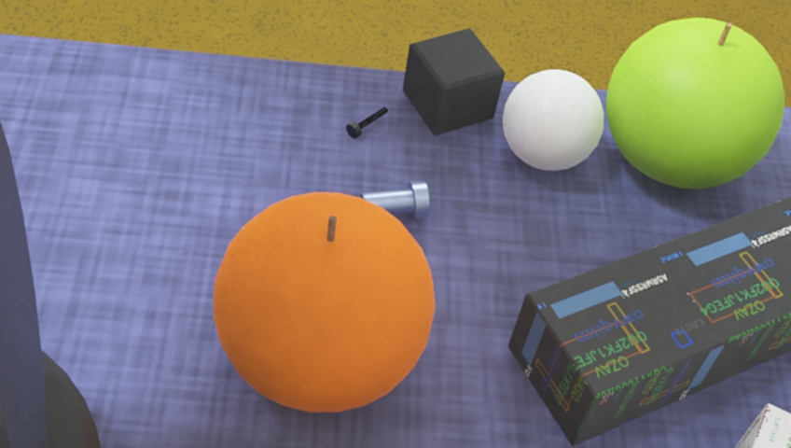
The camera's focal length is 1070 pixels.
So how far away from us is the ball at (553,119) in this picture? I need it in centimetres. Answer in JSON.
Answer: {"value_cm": 43.5}
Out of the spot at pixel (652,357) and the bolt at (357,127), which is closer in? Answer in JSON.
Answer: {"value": "spot at pixel (652,357)"}
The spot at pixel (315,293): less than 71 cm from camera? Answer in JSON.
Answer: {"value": true}
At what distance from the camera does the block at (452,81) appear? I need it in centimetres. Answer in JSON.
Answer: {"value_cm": 45.1}
